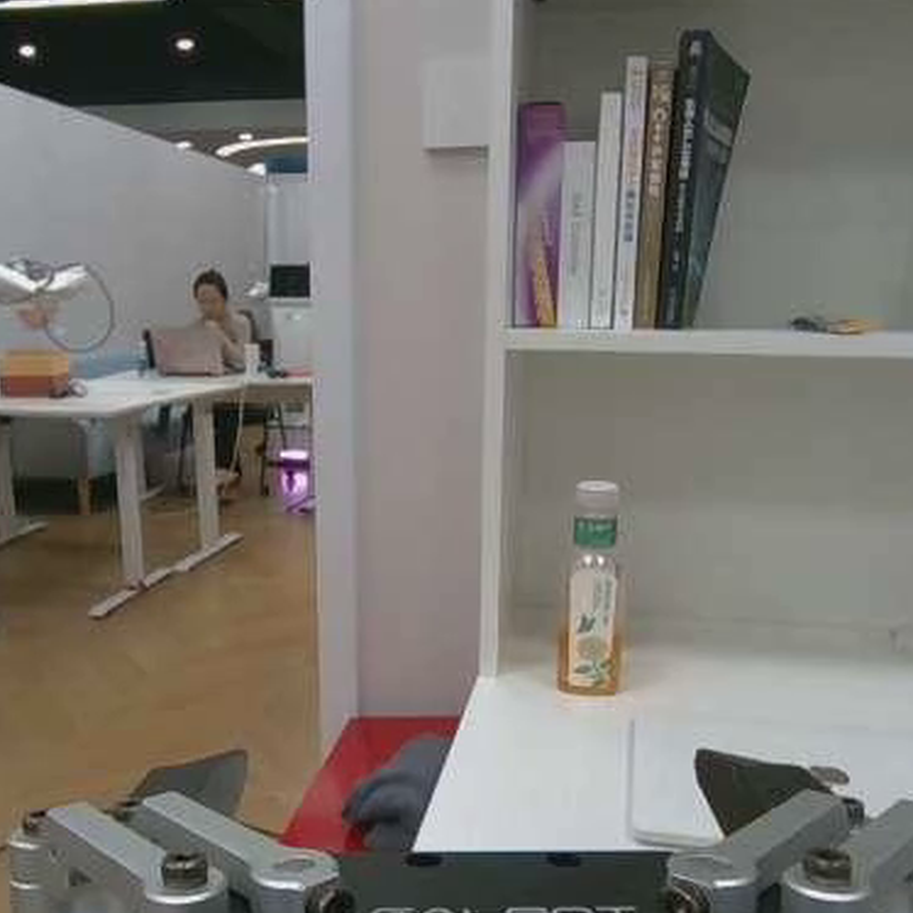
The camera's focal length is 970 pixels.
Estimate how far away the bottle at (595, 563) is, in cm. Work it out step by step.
Physical size ~ 20.5 cm
Edge pixels: (587, 695), (600, 483)
Apparent size = sqrt((600 - 587)**2 + (695 - 483)**2) = 212 px
Depth = focal length * physical size / apparent size = 970 * 20.5 / 212 = 93.8 cm
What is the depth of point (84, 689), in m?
2.770
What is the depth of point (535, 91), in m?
1.034
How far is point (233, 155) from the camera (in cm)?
614.6
